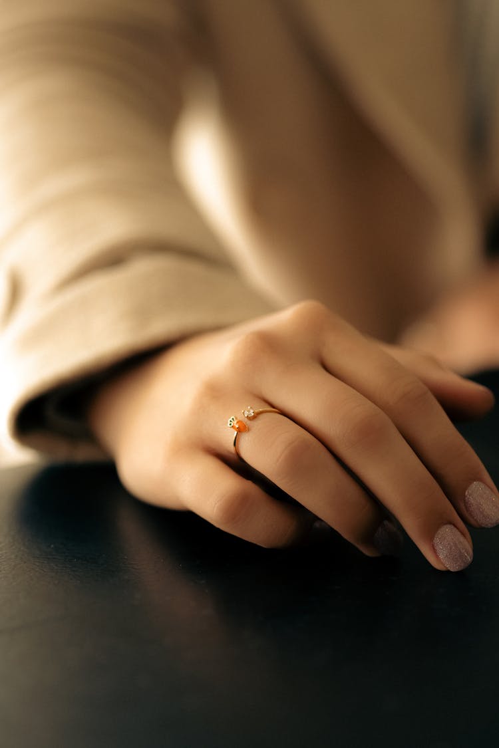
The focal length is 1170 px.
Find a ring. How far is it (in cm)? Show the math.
Position in the image: (245, 426)
Endpoints: (233, 446), (261, 407)
Size in pixels = √((261 − 233)² + (446 − 407)²) = 48 px
Real size ≈ 1.6 cm
Depth = focal length × real size ÷ size in pixels = 1170 × 1.6 ÷ 48 = 39.0 cm
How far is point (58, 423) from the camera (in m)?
0.488
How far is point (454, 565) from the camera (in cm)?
36.2
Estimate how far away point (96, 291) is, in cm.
47.5
